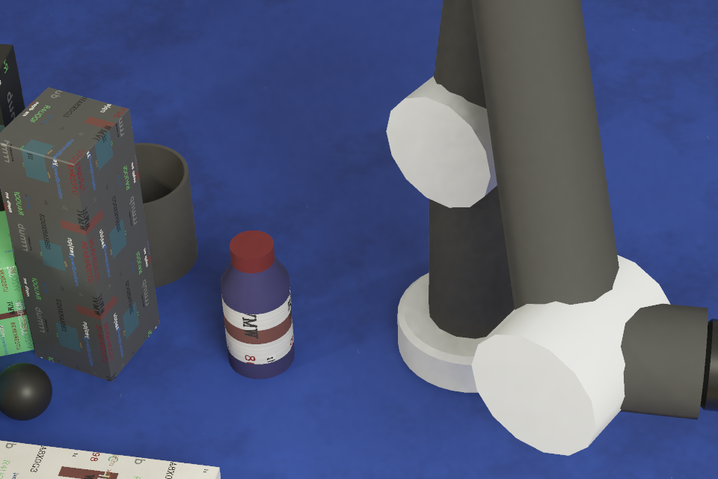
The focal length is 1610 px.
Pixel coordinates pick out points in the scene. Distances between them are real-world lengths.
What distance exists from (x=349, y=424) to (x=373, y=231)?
20.8 cm

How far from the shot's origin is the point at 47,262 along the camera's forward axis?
109.5 cm

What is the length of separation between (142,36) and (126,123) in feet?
1.44

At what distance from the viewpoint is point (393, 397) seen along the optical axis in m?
1.13

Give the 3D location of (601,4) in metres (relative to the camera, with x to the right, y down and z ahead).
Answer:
(0.228, -0.221, 1.515)

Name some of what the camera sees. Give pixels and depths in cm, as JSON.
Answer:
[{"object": "bottle", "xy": [257, 308], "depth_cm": 110.3}]

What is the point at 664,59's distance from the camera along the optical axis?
1.44 metres

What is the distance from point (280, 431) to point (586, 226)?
320mm

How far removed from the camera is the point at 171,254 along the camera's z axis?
121.2 cm

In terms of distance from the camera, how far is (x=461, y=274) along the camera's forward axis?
1.09m

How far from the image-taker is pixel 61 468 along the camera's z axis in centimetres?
104.7

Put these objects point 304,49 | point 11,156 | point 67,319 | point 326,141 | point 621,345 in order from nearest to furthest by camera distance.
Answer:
point 621,345
point 11,156
point 67,319
point 326,141
point 304,49

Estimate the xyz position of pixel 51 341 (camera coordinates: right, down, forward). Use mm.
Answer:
(-219, 73, 1149)

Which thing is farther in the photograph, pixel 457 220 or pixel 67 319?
pixel 67 319

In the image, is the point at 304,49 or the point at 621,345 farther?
the point at 304,49

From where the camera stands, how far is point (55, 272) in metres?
1.10

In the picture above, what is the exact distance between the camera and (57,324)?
3.719ft

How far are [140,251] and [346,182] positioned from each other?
239 millimetres
